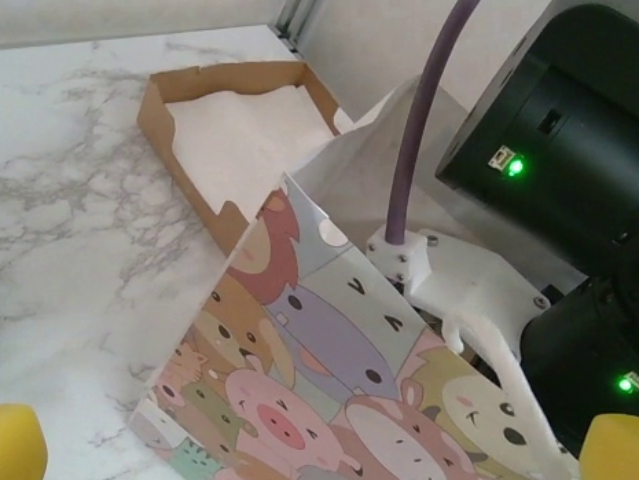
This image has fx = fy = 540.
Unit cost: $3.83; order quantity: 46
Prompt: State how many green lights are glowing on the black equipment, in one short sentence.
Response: Two green lights are glowing.

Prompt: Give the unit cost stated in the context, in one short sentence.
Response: The unit cost is $3.83.

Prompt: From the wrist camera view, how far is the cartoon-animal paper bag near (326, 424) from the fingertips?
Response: 13.5 cm

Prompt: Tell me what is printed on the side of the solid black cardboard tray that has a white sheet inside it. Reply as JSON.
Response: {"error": "The cardboard tray with the white sheet inside is brown, not black, and no printing is visible on it."}

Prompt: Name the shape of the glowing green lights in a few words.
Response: Small and round

